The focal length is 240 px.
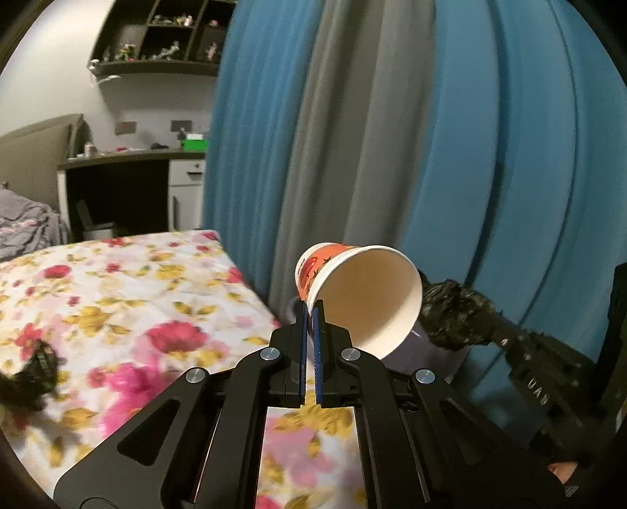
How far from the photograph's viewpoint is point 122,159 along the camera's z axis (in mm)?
921

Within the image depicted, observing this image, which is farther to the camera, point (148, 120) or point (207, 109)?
point (207, 109)

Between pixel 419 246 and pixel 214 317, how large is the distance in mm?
353

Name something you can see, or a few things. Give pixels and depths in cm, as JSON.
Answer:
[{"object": "floral bedspread", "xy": [118, 313], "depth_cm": 26.2}, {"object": "curtain", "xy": [392, 137], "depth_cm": 36.4}, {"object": "paper cup", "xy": [361, 290], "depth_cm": 15.5}]

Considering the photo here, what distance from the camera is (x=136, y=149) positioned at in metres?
1.305

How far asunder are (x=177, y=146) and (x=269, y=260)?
4.879 feet

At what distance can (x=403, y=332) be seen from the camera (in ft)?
0.437

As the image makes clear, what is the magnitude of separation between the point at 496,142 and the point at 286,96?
458 mm

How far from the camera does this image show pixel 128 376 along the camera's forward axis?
145 millimetres

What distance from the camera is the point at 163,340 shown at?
25.3 centimetres

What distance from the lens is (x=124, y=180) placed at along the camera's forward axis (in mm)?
1065

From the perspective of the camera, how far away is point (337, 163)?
1.479 ft

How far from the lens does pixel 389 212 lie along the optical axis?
0.415 m

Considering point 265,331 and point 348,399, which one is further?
point 265,331

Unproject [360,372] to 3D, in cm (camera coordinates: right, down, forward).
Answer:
(1.6, 4.0, 6.8)

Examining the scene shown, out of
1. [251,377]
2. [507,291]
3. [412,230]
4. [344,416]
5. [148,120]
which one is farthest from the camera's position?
[148,120]

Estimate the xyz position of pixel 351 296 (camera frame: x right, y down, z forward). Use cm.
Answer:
(2.8, 3.2, 15.8)

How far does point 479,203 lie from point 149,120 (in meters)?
1.968
